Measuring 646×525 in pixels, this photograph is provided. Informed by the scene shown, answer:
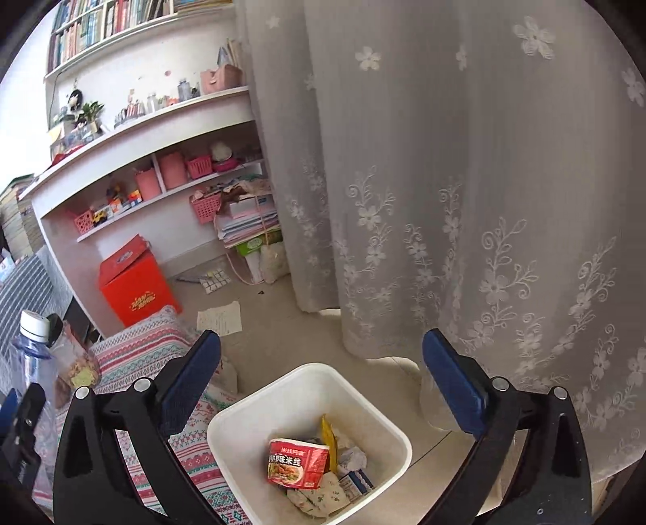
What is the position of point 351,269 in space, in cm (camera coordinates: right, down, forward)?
(5.2, 1.0, 46.0)

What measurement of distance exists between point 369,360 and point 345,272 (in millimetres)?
309

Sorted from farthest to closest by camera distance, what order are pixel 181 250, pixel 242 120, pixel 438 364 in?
pixel 181 250
pixel 242 120
pixel 438 364

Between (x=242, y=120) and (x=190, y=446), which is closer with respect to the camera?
(x=190, y=446)

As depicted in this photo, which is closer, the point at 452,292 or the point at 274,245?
the point at 452,292

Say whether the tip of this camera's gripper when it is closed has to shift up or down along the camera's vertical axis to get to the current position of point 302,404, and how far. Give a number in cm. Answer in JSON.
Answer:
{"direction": "down", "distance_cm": 20.5}

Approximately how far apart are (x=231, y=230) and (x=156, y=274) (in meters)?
0.34

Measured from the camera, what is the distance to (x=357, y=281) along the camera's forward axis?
46.8cm

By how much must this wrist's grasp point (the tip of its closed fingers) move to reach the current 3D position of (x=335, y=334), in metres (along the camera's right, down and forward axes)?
(0.037, 0.178, 0.610)

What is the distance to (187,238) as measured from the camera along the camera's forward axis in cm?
113.8

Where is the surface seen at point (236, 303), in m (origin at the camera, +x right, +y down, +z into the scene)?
(-0.337, 0.153, 0.923)

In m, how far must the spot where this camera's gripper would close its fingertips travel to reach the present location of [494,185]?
0.20

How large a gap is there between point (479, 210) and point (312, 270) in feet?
1.72

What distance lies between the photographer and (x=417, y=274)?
430 mm

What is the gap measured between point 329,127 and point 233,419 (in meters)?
0.46

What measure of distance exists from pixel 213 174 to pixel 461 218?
3.157 feet

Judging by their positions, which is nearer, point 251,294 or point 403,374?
point 403,374

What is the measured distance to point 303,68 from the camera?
413 mm

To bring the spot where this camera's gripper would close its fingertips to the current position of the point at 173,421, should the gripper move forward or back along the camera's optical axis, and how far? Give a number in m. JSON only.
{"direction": "back", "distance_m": 0.070}

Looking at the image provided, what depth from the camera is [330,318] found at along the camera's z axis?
31.36 inches

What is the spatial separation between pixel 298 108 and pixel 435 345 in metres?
0.55

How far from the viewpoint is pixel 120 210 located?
0.76 m

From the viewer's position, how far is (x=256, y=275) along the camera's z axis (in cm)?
100.0

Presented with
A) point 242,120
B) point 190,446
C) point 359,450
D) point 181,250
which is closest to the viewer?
point 190,446

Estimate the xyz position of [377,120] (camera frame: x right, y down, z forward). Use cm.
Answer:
(7.5, -19.9, 30.0)

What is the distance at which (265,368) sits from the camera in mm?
669

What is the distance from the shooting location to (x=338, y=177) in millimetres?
375
